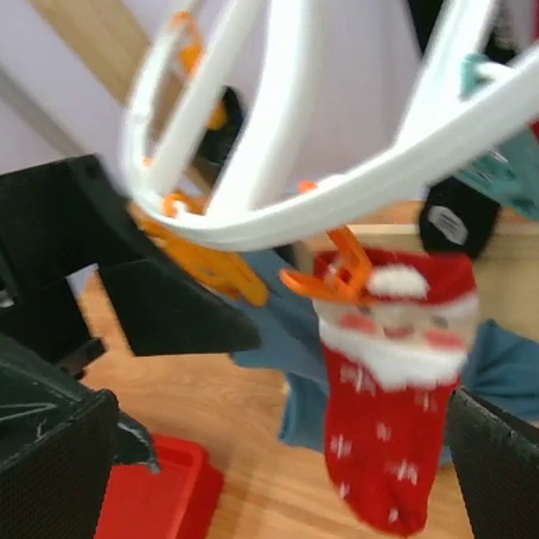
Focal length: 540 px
Operator: Along the approach direction, how far must the gripper still advance to reach the orange clip at (344,283)?
Robot: Around 2.7 inches to go.
Operator: In this wrist-cam shot, is the orange clip at (344,283) on the left or the right side of the fingers?
Robot: Right, I think.
